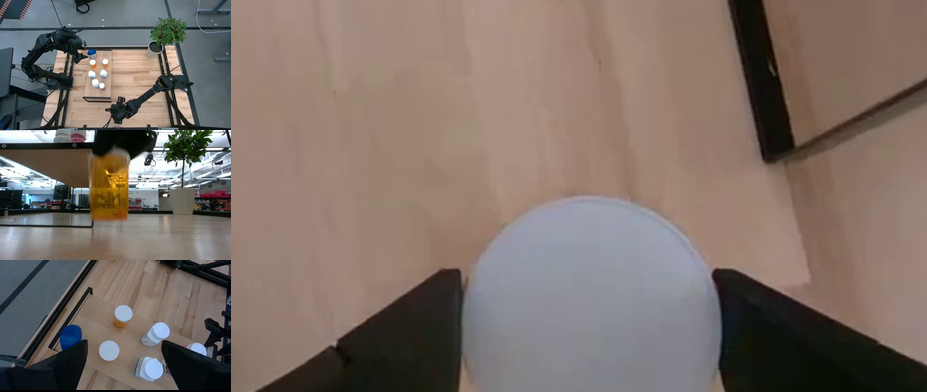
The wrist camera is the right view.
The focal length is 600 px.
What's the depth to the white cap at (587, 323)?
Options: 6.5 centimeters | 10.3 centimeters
10.3 centimeters

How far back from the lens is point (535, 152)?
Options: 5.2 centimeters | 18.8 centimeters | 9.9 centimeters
18.8 centimeters

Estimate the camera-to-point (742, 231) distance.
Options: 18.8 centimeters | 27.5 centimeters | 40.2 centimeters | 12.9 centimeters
18.8 centimeters

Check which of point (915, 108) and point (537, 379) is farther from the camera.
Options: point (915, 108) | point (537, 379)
point (915, 108)

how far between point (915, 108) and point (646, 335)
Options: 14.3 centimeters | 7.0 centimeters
14.3 centimeters

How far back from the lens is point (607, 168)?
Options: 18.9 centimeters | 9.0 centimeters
18.9 centimeters

